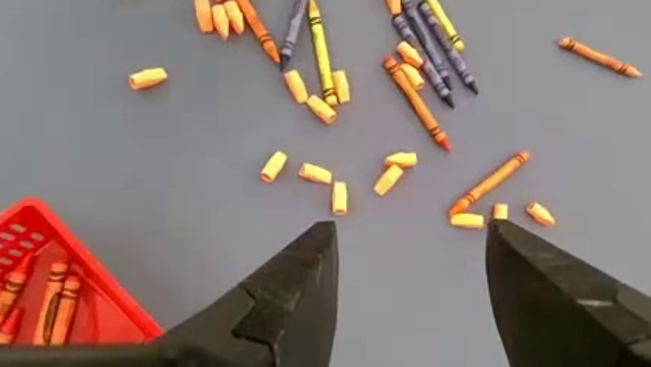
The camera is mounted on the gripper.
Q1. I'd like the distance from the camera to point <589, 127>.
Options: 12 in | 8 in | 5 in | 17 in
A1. 17 in

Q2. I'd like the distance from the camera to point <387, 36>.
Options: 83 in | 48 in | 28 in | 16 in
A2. 16 in

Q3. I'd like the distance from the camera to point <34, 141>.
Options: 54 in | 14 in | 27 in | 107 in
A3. 14 in

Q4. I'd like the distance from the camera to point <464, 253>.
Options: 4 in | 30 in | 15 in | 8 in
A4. 15 in

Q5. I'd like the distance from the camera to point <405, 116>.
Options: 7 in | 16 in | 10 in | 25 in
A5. 16 in

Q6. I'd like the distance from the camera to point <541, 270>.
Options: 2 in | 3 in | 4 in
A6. 3 in

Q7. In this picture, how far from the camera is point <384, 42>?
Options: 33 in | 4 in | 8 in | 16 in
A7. 16 in

